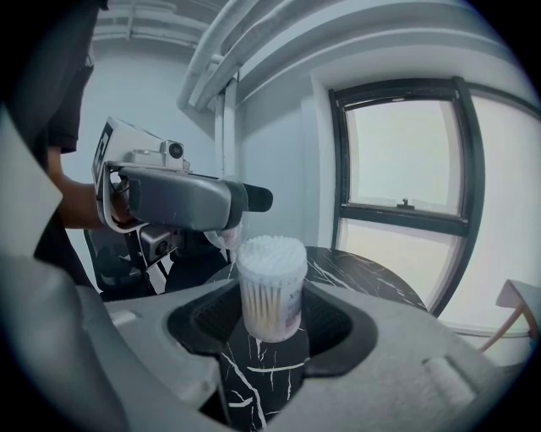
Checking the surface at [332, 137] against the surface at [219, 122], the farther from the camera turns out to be the surface at [219, 122].
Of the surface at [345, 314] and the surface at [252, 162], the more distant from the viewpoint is the surface at [252, 162].
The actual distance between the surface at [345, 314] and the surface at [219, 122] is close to 1.296 m.
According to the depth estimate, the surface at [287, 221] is 0.864 m from the camera.
